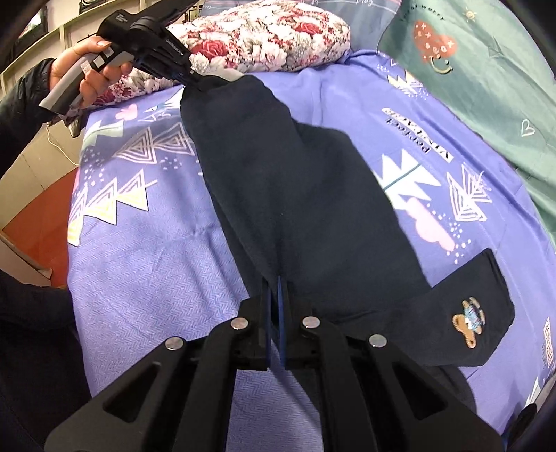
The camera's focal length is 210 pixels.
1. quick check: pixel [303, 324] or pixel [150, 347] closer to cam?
pixel [303, 324]
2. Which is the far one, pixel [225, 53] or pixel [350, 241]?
pixel [225, 53]
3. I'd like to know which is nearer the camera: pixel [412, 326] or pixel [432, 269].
pixel [412, 326]
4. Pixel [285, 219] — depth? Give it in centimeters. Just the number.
16.4
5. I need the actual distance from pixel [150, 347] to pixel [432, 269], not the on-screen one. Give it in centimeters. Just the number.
27.6
